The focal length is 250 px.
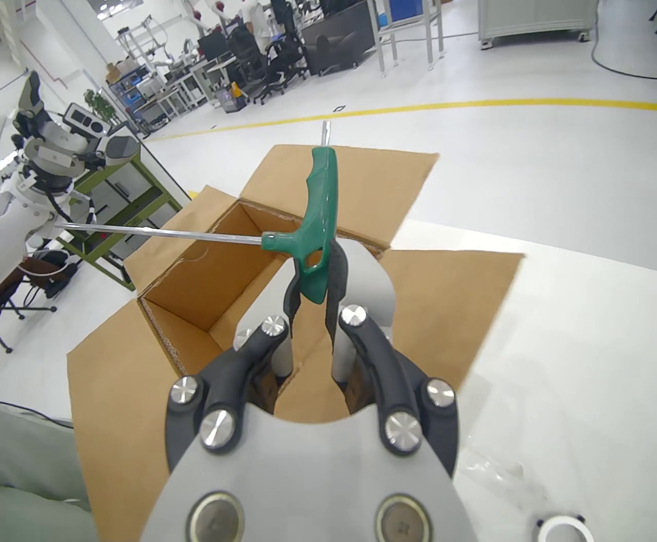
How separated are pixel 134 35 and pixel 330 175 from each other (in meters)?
7.183

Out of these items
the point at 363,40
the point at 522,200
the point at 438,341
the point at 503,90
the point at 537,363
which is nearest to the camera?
the point at 438,341

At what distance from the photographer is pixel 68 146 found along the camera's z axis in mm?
322

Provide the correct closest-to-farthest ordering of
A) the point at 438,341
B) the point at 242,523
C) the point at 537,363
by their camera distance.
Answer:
1. the point at 242,523
2. the point at 438,341
3. the point at 537,363

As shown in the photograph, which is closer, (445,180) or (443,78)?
(445,180)

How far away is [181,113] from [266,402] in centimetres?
656.3

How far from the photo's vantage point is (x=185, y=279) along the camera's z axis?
41.5 cm

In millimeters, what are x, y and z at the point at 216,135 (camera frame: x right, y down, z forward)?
(-1473, -1791, 3444)

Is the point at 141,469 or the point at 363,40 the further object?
the point at 363,40

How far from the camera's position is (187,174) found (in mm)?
2853

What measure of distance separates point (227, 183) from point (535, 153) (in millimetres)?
2323

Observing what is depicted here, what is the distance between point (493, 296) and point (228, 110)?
15.982ft

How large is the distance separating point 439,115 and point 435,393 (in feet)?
7.143

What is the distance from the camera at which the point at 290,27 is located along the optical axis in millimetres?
3187

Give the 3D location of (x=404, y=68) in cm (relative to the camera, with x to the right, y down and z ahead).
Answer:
(90.2, -202.6, 246.4)

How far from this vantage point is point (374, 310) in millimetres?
91

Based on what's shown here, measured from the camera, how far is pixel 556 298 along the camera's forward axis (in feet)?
0.955

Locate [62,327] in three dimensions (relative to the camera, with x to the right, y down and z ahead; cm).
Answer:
(-203.2, 53.2, 181.1)

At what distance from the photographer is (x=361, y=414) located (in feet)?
0.202

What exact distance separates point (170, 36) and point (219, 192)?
6725 mm

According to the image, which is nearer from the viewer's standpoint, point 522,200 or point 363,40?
point 522,200

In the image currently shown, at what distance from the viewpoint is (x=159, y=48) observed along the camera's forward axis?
4.534 metres

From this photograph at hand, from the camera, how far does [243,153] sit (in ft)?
8.668
